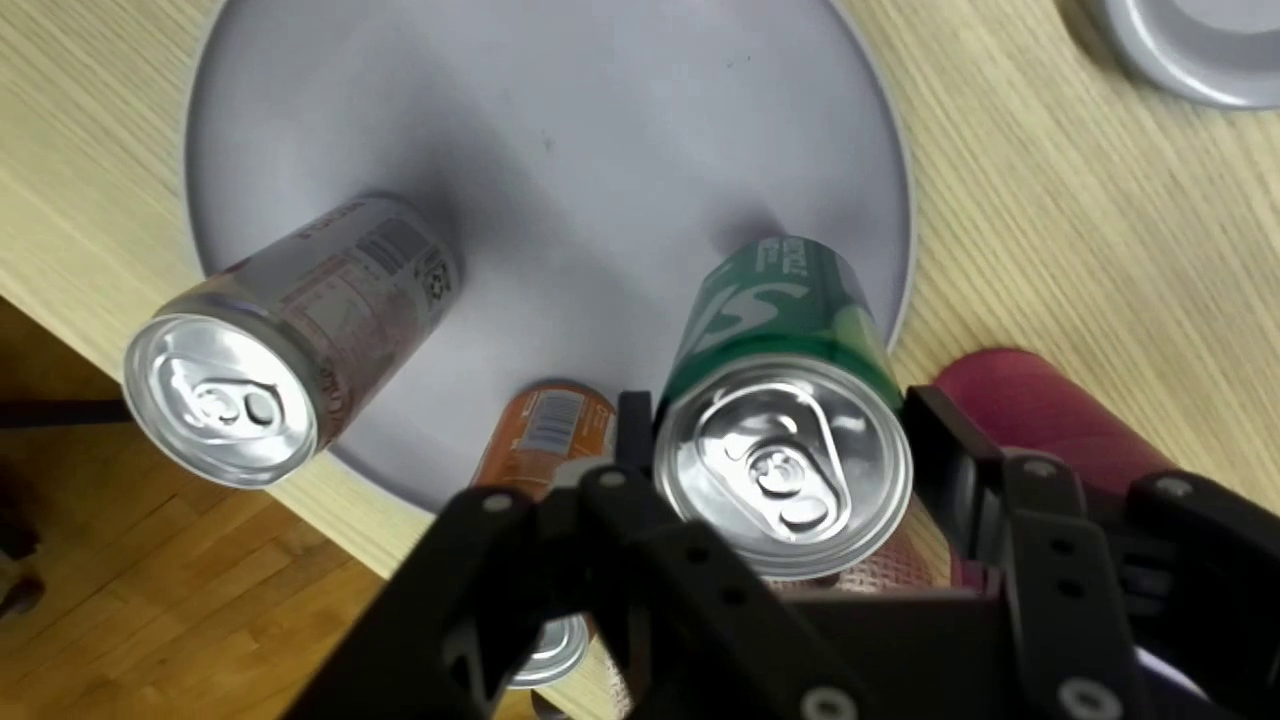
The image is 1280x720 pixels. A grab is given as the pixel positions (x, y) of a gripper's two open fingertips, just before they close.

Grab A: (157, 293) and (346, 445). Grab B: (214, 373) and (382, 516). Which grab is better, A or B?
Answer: A

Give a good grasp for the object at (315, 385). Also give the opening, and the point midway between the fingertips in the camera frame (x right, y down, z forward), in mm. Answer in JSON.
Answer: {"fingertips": [[175, 252], [380, 439]], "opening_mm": 78, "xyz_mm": [-108, 0, 217]}

